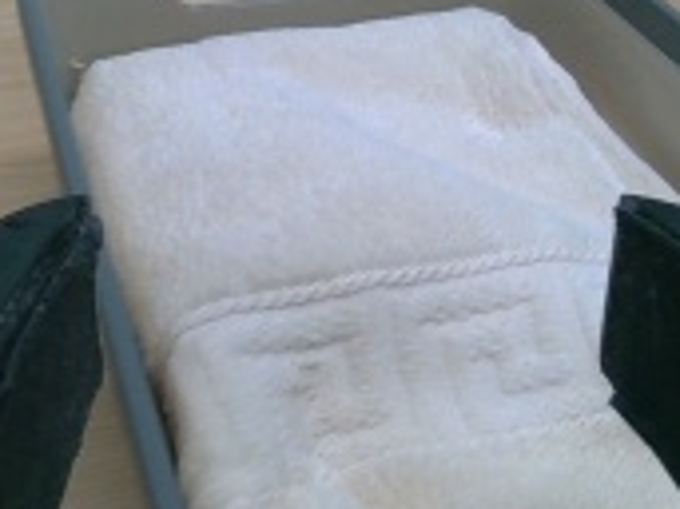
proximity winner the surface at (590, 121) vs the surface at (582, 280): The surface at (582, 280).
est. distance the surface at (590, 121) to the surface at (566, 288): 8.2 centimetres.
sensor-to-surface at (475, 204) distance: 23.3 centimetres.
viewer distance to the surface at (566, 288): 21.7 centimetres.
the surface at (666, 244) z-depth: 9.2 centimetres.
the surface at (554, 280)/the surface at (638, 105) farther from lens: The surface at (638, 105).
